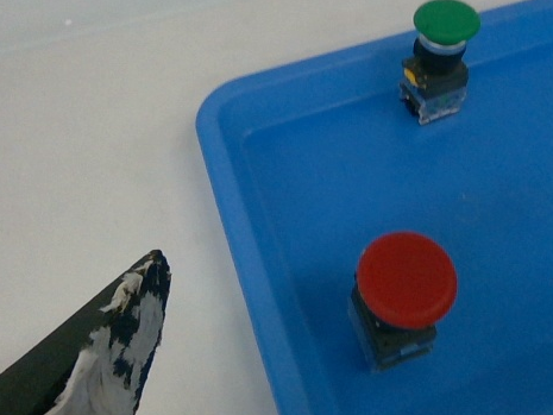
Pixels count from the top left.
### Let's figure out how wide the red button at pixel (404, 275) is. Use cm.
3.8 centimeters

### What's the depth of the red button at pixel (404, 275) in this frame, in cm?
18.4 centimeters

### depth of the green button at pixel (446, 20)
Use cm.
27.6 centimeters

